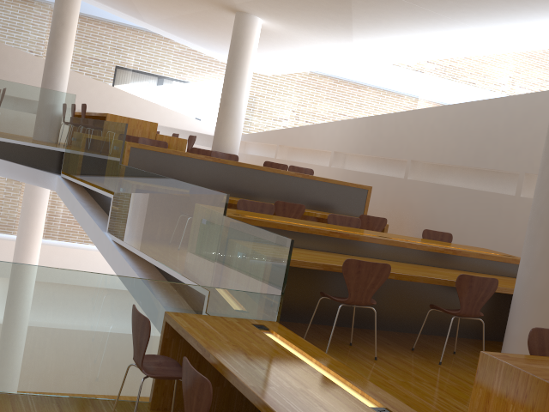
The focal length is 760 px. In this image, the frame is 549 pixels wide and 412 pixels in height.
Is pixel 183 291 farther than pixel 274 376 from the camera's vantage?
Yes

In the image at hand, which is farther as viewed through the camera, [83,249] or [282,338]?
[83,249]

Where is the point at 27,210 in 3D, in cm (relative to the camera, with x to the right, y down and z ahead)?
(-423, 8, 1299)

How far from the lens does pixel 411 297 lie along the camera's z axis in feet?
21.7

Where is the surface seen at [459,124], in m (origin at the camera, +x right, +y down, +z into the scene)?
(2.29, -1.01, 9.47)

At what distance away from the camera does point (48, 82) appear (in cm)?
1289

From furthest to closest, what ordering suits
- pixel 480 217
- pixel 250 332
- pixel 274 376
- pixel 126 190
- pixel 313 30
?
pixel 313 30 → pixel 480 217 → pixel 126 190 → pixel 250 332 → pixel 274 376

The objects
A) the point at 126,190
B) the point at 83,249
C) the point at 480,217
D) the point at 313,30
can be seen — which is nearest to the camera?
the point at 126,190

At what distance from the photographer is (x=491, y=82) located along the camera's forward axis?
363 inches

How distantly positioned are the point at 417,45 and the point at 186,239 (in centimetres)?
560

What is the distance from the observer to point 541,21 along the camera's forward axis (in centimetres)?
815

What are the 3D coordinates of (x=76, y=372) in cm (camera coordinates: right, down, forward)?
(-119, 100, 455)

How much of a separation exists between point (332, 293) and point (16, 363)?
8.97 ft

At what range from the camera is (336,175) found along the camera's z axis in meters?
12.1

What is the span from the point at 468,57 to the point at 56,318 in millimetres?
6907

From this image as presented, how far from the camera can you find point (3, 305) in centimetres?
437

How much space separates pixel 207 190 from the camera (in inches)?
244

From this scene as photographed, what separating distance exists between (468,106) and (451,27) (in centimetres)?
97

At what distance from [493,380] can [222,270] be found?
2.95 m

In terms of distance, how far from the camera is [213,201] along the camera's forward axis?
239 inches

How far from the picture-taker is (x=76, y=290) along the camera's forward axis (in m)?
4.49

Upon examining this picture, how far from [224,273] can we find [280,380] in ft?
7.25

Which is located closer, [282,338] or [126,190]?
[282,338]
